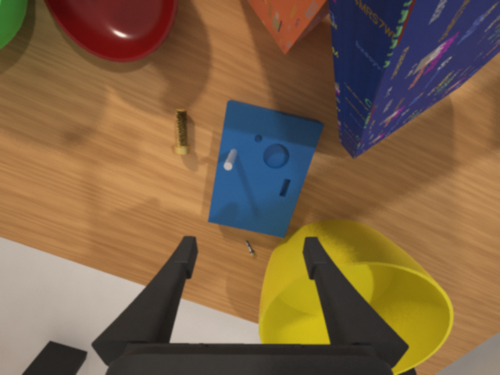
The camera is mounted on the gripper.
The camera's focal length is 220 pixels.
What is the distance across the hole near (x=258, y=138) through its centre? 0.8 centimeters.
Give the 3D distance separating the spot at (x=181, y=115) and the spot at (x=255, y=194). 11.9 centimeters.
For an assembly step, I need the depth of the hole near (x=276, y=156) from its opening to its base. 0.8 centimeters.
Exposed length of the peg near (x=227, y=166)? 4.5 centimeters.
